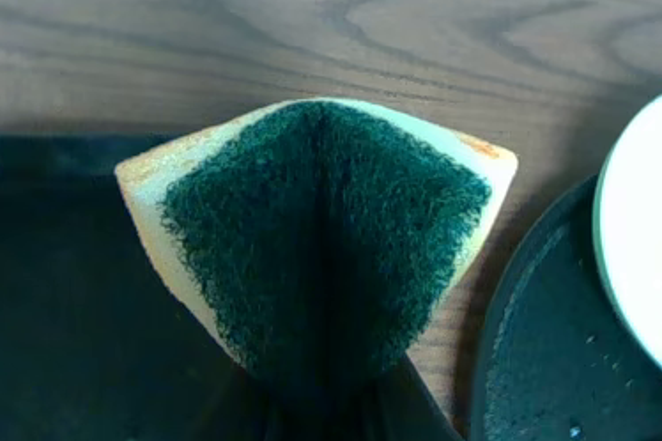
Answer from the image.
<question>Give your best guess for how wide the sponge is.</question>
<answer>Approx. 4.1cm.</answer>
